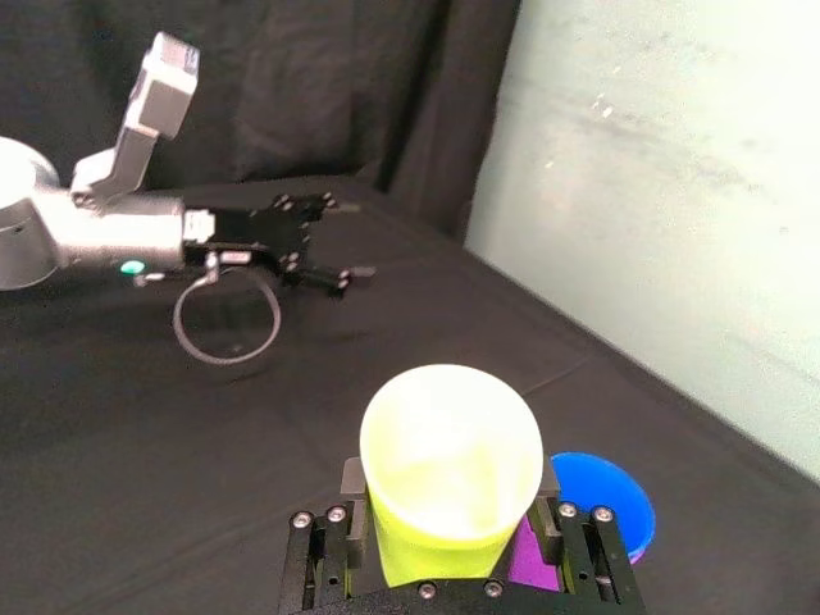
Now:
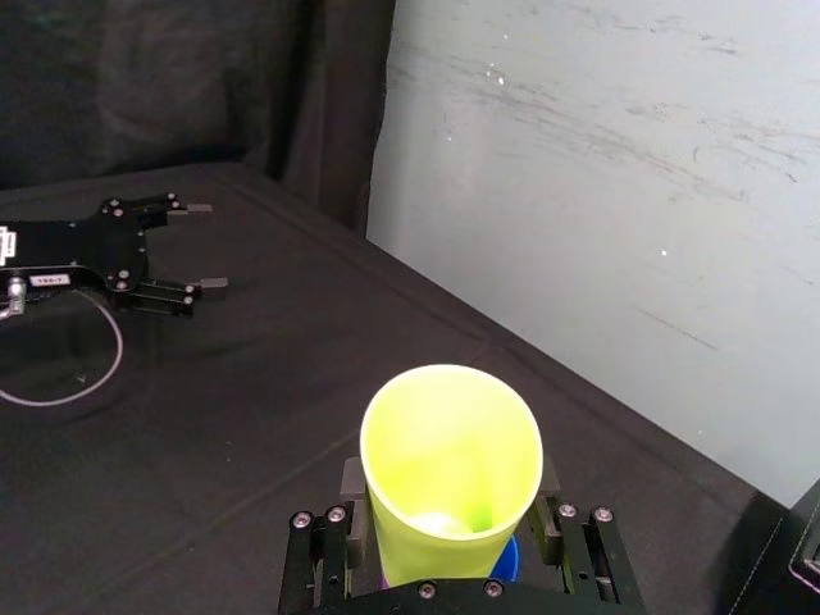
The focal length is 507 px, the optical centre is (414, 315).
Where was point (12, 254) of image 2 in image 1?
[212, 233]
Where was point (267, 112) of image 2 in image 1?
[384, 132]
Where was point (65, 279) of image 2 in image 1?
[247, 257]
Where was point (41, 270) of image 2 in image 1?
[231, 248]
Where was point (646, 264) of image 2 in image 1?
[748, 294]
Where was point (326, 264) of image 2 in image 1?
[436, 271]
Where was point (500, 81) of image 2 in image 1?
[607, 111]
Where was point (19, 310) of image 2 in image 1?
[213, 280]
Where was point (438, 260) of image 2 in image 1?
[528, 280]
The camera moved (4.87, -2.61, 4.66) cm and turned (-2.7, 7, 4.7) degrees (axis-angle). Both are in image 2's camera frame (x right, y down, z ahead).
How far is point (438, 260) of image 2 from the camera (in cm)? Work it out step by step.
Same point in image 1: (528, 280)
Lens distortion: small
Corrected for the turn = (528, 280) rotated by (2.7, -7, -4.7) degrees = (461, 250)
Shift in x = 461 − 438 = 23 px
Pixels from centre = 461 − 414 = 47 px
Depth = (focal length × move right − pixels from centre × move ahead) / shift = (507 × 4.87 − 47 × 4.66) / 23 = (2469.09 − 219.02) / 23 = 2250.07 / 23 = 97.8 cm
